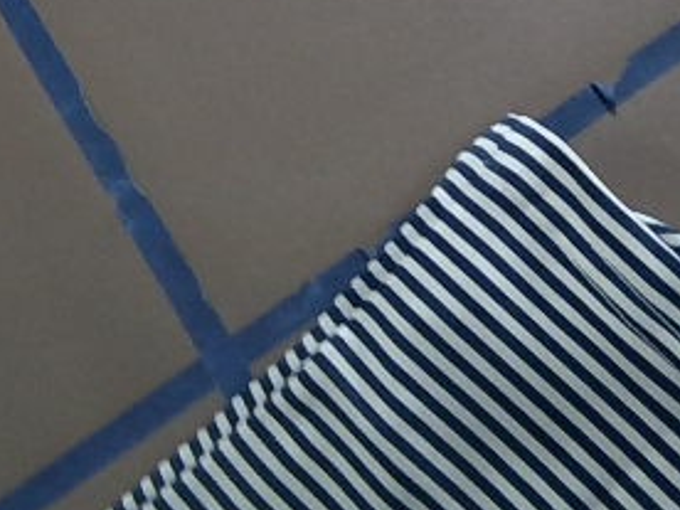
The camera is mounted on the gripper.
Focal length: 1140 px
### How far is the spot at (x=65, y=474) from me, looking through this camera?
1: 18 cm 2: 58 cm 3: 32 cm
3: 32 cm

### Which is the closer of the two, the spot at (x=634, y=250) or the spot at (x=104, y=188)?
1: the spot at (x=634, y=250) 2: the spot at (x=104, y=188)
1: the spot at (x=634, y=250)

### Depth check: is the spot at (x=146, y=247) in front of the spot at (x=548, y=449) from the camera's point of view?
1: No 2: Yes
1: No

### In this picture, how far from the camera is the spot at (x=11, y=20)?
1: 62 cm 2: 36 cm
2: 36 cm

